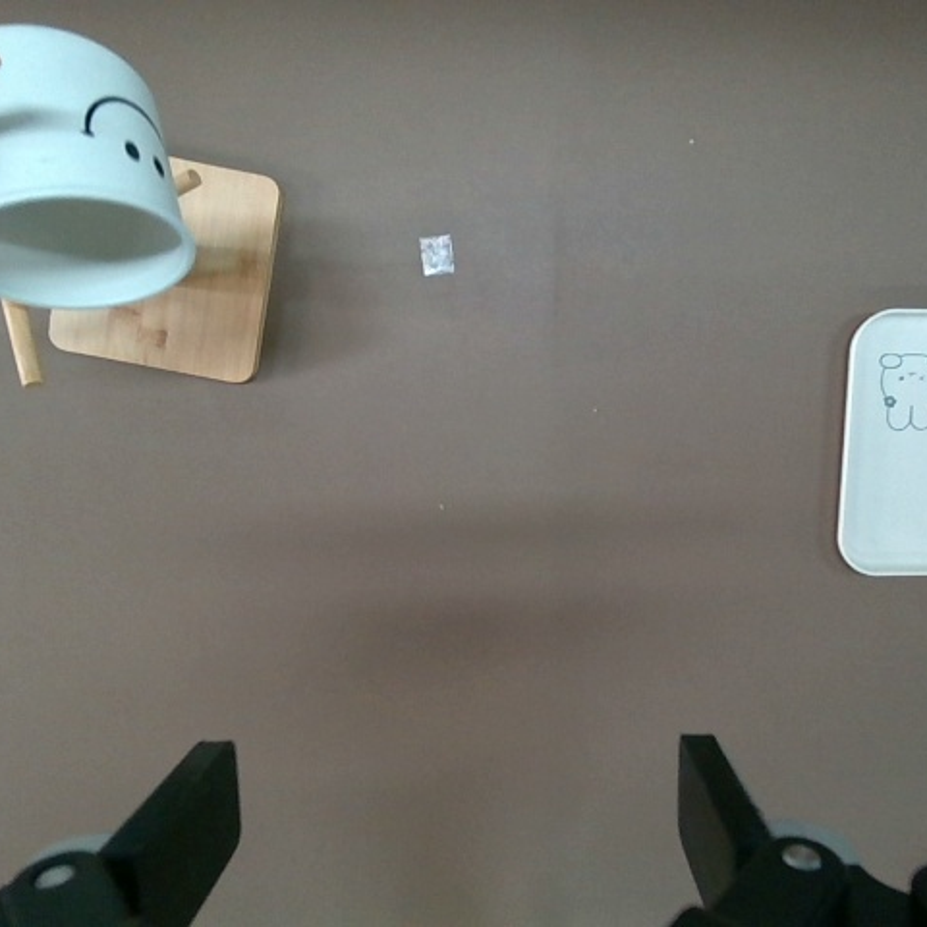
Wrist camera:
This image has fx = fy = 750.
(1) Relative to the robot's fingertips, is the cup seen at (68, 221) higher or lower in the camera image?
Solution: The cup seen at (68, 221) is higher in the camera image.
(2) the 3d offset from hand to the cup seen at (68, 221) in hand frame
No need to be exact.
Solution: Go 19 centimetres to the left, 16 centimetres up and 18 centimetres forward.
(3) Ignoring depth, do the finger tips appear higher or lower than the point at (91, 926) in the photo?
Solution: The finger tips are higher in the photo.
